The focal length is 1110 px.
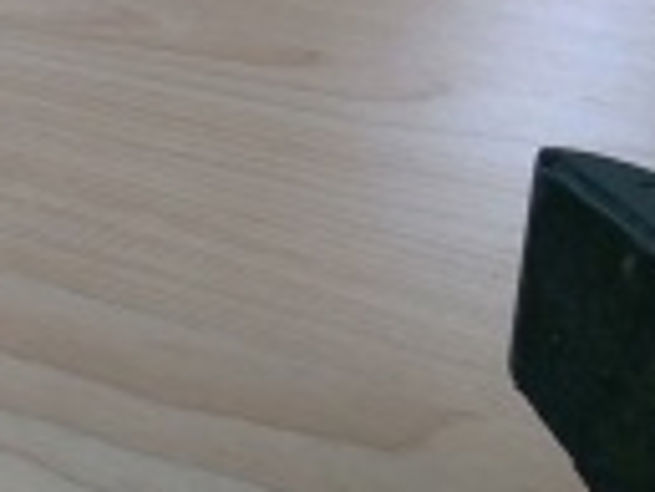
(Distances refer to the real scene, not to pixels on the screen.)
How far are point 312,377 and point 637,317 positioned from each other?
13.2cm

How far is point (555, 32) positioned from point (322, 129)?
0.077 metres

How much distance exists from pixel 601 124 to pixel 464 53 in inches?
1.50

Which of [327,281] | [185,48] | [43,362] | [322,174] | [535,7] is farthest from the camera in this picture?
[535,7]

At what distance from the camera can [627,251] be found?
0.090 metres

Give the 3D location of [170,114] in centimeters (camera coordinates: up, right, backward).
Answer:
(3.2, -3.8, -26.1)

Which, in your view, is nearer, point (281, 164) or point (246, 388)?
point (246, 388)

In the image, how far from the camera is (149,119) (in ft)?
0.850

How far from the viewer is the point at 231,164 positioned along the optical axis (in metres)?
0.252

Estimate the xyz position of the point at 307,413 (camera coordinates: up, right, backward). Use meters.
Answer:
(-0.031, -0.005, -0.211)

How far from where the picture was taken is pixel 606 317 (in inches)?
3.65

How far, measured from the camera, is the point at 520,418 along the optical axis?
21.8cm

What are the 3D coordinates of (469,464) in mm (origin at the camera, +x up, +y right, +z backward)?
(-39, 24, -210)

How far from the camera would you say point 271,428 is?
0.681 ft

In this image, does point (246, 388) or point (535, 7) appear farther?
point (535, 7)

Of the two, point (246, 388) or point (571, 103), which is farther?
point (571, 103)

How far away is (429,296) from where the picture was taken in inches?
9.26

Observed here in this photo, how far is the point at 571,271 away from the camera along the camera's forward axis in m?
0.097

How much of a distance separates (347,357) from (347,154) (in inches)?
2.27

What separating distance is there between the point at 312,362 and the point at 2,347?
6.0 centimetres

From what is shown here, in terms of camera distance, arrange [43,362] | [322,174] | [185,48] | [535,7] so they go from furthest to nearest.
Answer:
1. [535,7]
2. [185,48]
3. [322,174]
4. [43,362]

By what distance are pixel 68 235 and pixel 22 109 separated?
0.139ft

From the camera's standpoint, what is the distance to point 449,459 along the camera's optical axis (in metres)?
0.210
